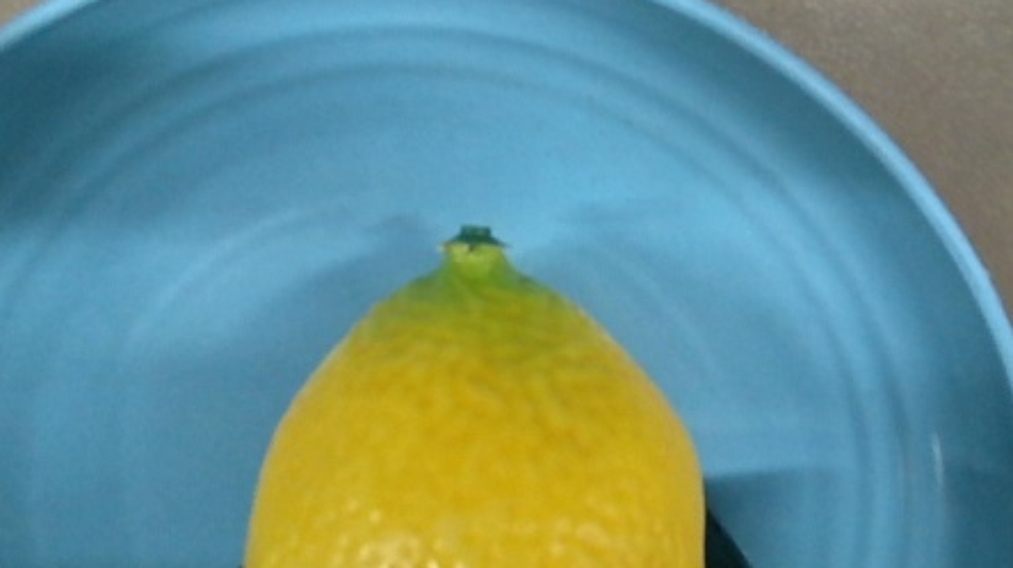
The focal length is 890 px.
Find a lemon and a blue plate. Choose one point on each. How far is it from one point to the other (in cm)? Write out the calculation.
Lemon: at (473, 564), depth ≈ 9.4 cm
Blue plate: at (108, 240), depth ≈ 13.9 cm
Difference across the image ≈ 7.0 cm
Depth difference = 13.9 - 9.4 = 4.5 cm
Straight-line distance = √(difference across the image² + depth difference²) = √(7.0² + 4.5²) = 8.3 cm
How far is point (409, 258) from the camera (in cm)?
14.4
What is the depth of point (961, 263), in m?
0.122
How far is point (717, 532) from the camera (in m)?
0.132
